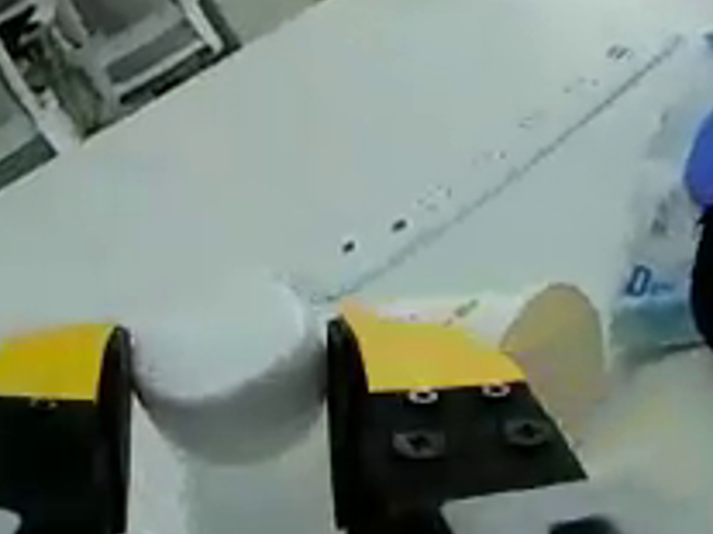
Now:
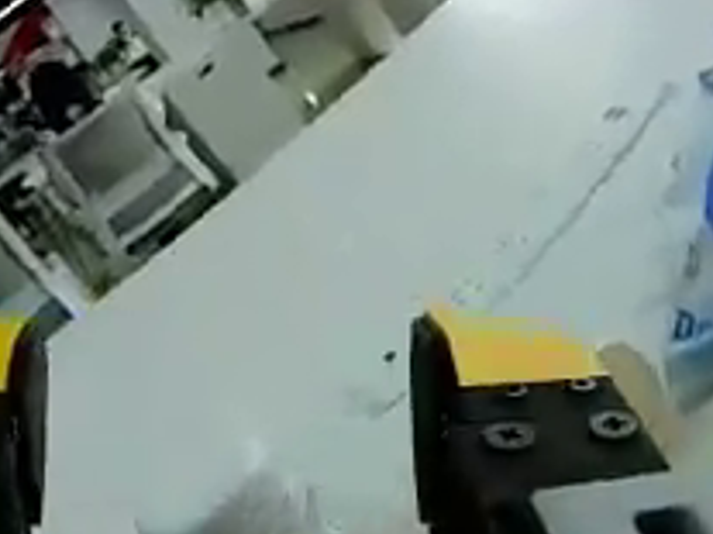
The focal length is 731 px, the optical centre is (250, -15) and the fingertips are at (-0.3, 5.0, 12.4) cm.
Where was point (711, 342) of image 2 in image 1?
[663, 305]
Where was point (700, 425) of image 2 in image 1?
[638, 390]
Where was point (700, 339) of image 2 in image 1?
[653, 299]
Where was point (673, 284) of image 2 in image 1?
[637, 236]
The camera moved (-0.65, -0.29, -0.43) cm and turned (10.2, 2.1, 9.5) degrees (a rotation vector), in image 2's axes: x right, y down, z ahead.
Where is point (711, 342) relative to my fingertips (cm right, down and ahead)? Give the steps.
Same point in image 1: (663, 305)
Lens distortion: too large to triangulate
Depth by eye ≈ 22.3 cm
Right of the camera ≈ 18.4 cm
Down from the camera ≈ 14.3 cm
Offset = (right, down, depth) - fingertips = (18.4, 14.3, 22.3) - (-0.3, 5.0, 12.4) = (18.7, 9.3, 9.9) cm
Between the fingers? no
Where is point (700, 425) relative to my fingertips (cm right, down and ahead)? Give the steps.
Same point in image 1: (638, 390)
Lens distortion: too large to triangulate
Depth by eye ≈ 20.8 cm
Right of the camera ≈ 17.8 cm
Down from the camera ≈ 17.4 cm
Offset = (right, down, depth) - fingertips = (17.8, 17.4, 20.8) - (-0.3, 5.0, 12.4) = (18.1, 12.4, 8.4) cm
Between the fingers? no
